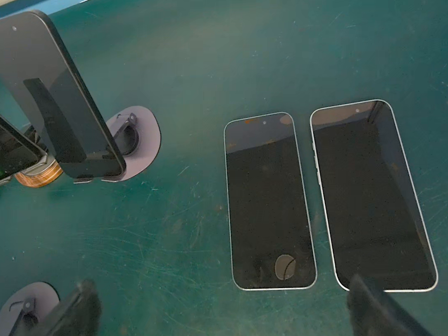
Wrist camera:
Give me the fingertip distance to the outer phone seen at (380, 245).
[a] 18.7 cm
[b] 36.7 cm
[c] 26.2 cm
a
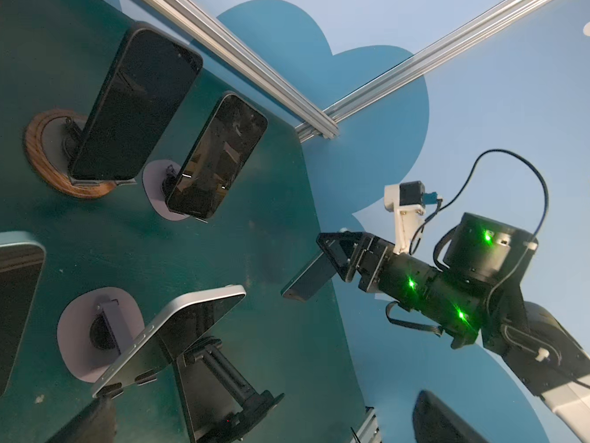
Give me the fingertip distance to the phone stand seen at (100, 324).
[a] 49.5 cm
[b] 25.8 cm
b
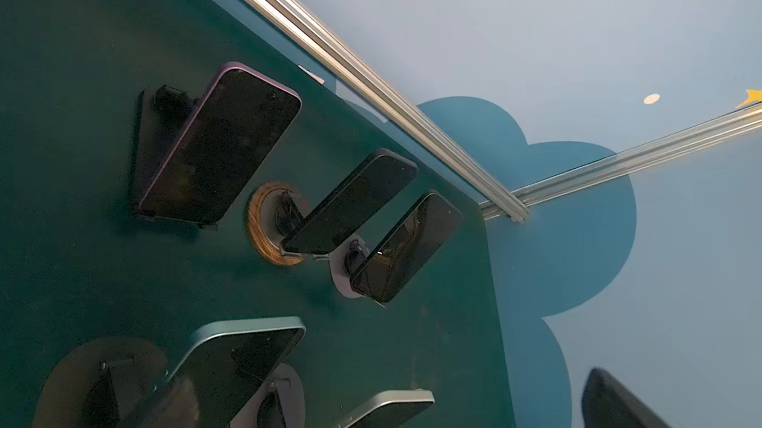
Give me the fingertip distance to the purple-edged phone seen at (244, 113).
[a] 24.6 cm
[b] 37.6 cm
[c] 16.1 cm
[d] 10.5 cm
a
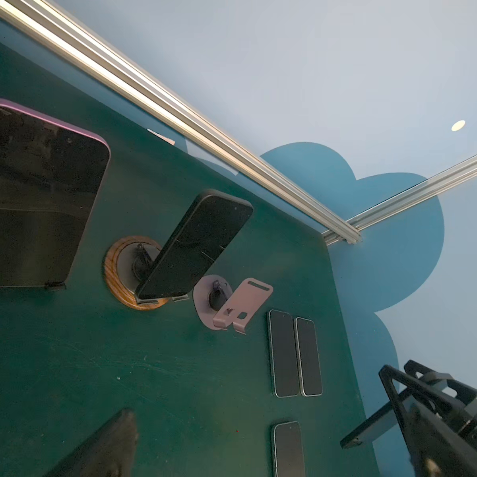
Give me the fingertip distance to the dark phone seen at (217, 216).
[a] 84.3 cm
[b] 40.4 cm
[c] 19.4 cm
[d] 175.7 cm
c
